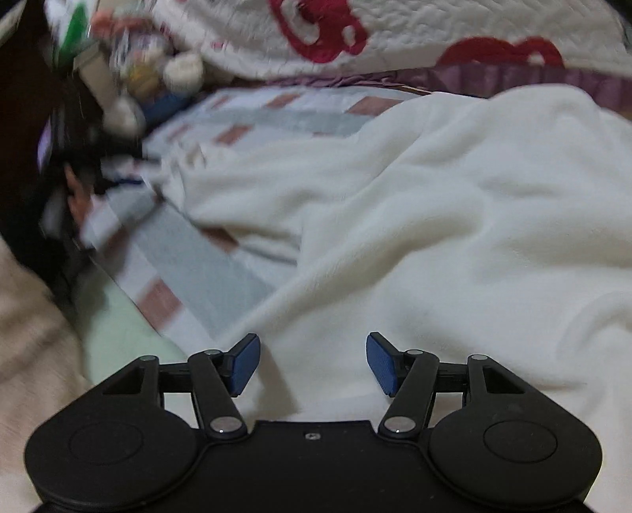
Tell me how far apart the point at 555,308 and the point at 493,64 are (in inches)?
13.51

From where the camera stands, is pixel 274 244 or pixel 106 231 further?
pixel 106 231

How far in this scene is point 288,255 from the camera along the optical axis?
230 millimetres

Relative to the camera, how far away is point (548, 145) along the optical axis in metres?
0.184

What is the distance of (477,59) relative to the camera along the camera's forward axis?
0.275 metres

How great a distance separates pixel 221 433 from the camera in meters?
0.053

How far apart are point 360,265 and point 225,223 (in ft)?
0.493

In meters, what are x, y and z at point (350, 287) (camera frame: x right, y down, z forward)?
(0.023, 0.010, 0.180)

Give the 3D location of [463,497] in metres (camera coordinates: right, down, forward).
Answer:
(0.026, 0.040, 0.035)

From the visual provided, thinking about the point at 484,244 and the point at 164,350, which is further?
the point at 164,350

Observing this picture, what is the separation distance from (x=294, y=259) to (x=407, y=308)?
0.096 m

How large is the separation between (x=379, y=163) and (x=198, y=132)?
0.447m

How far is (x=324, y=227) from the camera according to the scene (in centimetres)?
20.7

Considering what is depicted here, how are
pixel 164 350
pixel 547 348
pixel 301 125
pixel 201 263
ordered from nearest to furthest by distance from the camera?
pixel 547 348
pixel 164 350
pixel 201 263
pixel 301 125

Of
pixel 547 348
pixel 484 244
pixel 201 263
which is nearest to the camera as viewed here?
pixel 547 348

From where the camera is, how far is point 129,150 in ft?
0.946

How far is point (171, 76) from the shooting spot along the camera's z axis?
23.06 inches

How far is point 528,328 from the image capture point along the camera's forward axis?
0.133 meters

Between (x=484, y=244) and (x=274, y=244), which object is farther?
(x=274, y=244)

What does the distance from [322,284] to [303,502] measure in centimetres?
14.2

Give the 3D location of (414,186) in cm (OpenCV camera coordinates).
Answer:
(8.2, -6.8, 22.0)

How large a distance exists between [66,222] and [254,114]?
0.378m

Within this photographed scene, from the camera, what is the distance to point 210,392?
70mm
